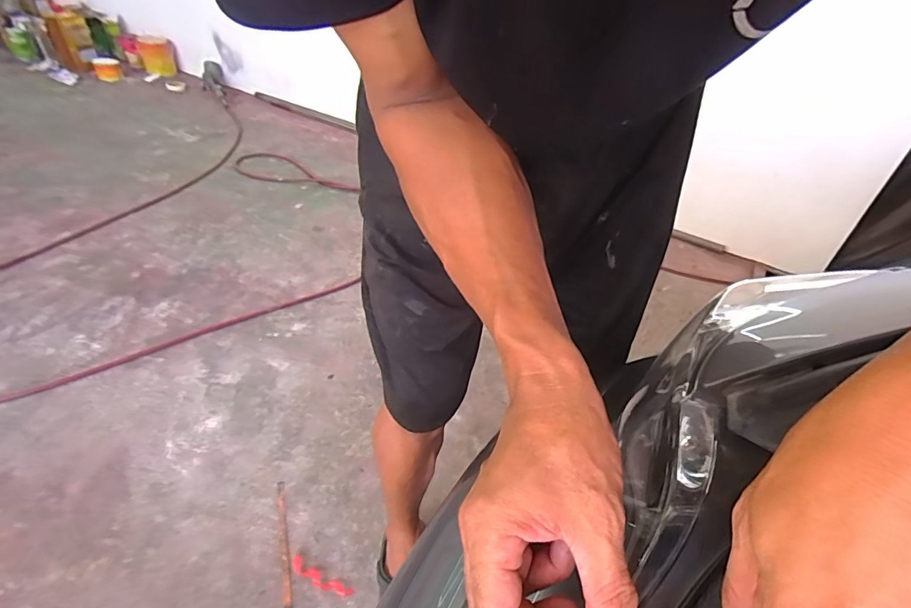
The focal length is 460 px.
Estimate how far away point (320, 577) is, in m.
0.865
